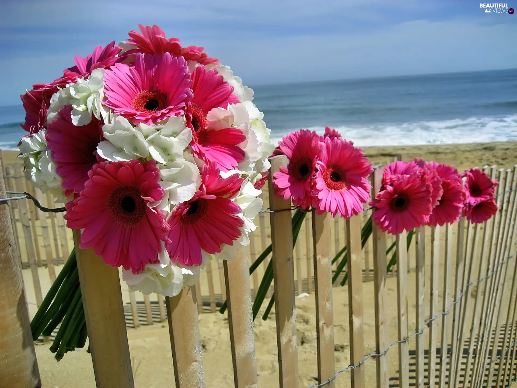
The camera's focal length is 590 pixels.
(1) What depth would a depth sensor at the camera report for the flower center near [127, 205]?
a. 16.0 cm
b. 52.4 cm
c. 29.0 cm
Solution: b.
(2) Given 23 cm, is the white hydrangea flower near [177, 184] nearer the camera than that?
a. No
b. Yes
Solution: a.
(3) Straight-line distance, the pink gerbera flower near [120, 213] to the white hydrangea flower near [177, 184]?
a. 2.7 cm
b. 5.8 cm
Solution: b.
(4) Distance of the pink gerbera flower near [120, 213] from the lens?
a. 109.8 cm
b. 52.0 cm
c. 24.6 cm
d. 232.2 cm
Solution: b.
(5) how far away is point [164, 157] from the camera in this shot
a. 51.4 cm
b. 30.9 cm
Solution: a.
